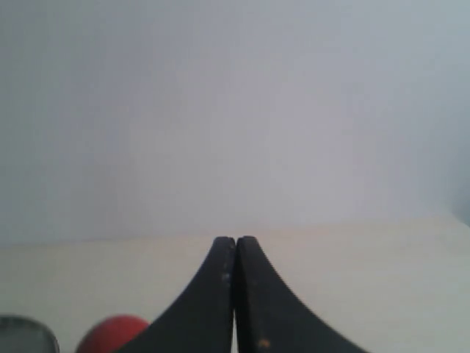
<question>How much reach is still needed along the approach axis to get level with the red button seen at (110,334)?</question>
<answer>17.9 cm.</answer>
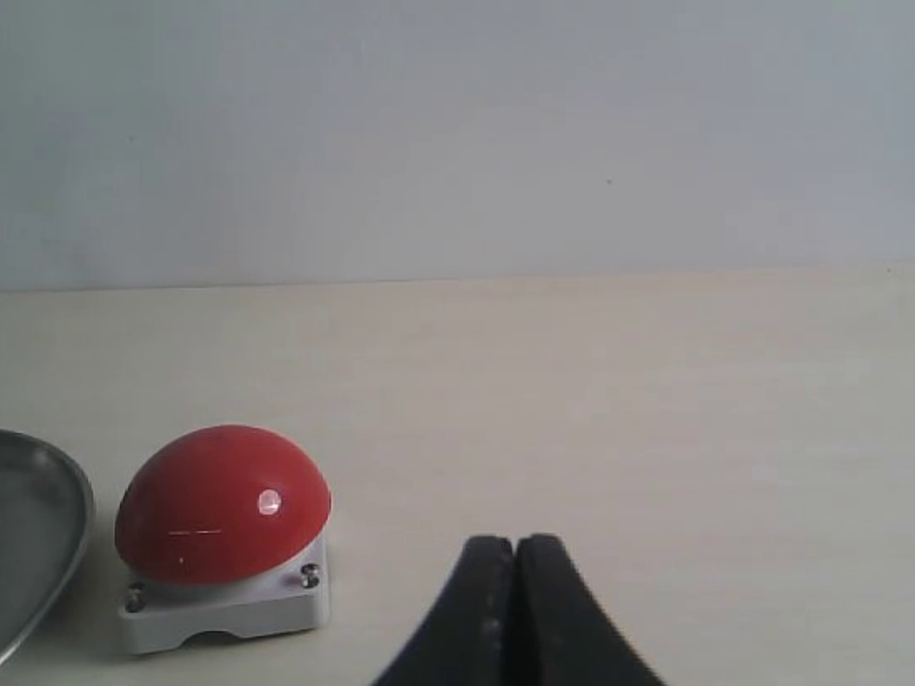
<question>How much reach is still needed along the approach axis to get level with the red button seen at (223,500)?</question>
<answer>20.2 cm.</answer>
